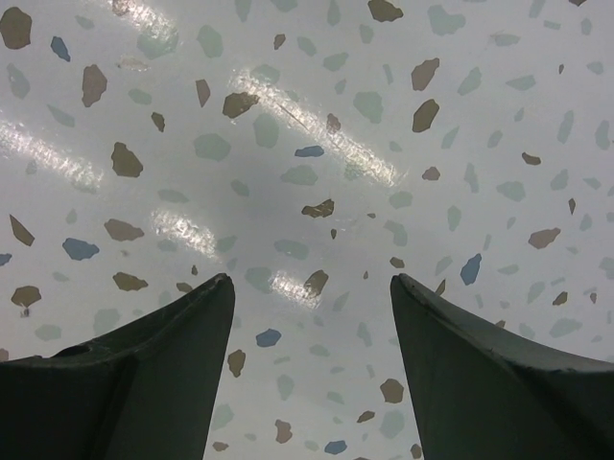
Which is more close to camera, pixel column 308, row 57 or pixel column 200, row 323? Pretty sure it's pixel column 200, row 323.
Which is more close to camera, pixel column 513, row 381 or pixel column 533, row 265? Pretty sure it's pixel column 513, row 381.
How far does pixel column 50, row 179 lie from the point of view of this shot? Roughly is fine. 8 inches.
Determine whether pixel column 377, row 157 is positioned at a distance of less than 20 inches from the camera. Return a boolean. True
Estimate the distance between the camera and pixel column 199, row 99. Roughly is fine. Estimated at 8 inches.
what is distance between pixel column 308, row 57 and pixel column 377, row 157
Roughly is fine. 3 inches
